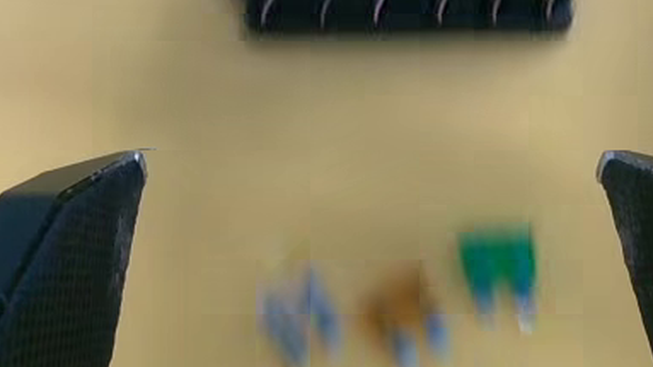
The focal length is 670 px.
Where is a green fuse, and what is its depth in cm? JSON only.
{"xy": [498, 258], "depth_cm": 16.5}
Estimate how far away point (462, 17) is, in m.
0.186
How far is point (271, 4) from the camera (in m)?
0.184
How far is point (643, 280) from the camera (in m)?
0.090
